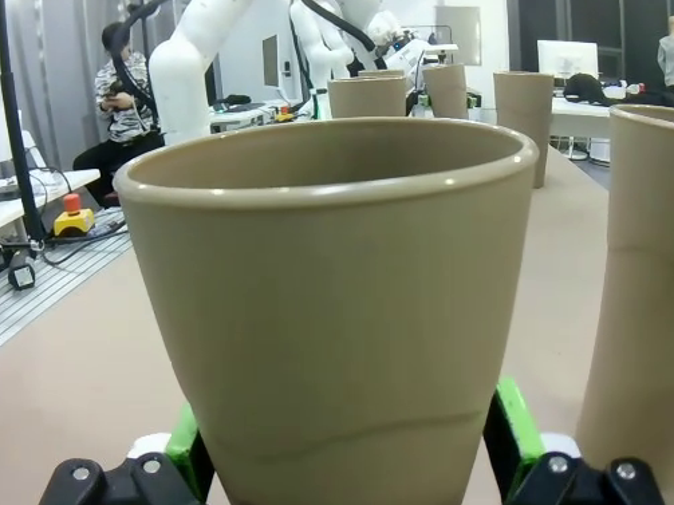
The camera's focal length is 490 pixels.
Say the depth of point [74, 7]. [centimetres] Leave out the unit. 351.5
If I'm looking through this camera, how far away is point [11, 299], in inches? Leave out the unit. 28.8
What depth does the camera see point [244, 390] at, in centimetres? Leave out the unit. 7.3
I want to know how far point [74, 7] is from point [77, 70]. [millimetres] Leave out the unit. 601
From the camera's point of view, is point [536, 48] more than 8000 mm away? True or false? False
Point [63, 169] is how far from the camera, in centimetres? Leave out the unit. 373.5
